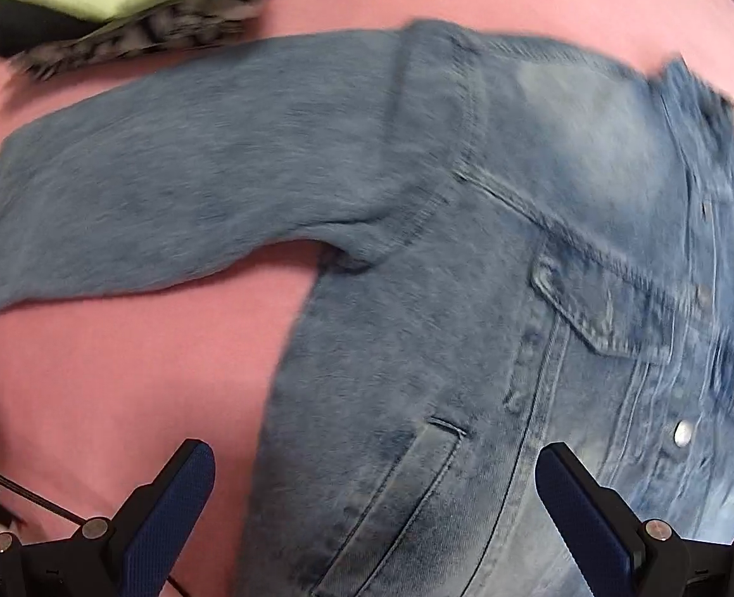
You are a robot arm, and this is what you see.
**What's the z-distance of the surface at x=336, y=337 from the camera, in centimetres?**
22.4

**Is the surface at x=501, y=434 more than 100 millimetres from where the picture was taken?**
Yes

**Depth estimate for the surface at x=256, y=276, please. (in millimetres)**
233

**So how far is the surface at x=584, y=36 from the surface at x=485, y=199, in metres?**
0.309

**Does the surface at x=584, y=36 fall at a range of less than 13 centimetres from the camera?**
No

